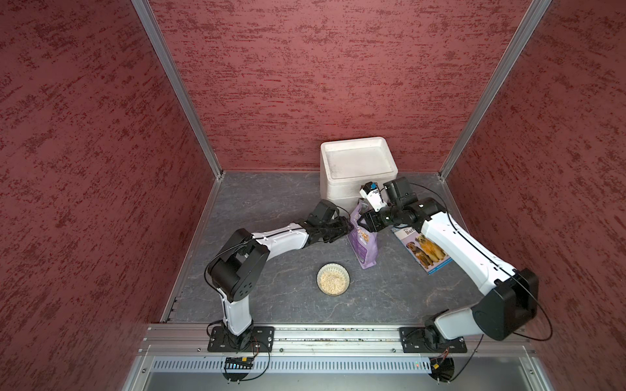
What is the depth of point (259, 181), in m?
1.192
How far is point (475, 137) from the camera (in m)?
1.029
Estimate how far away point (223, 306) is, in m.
0.549
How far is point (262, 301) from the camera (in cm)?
83.1
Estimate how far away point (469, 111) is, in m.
1.002
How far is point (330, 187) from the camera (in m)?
0.876
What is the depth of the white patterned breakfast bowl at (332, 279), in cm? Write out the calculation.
Endpoints: (315, 279), (350, 279)
Physical size ≈ 12.2 cm
Size in pixels = 350 - 315 = 35 px
Focal length ≈ 240 px
Distance = focal length · physical size / size in pixels = 240 · 12.2 / 35 = 83.7 cm
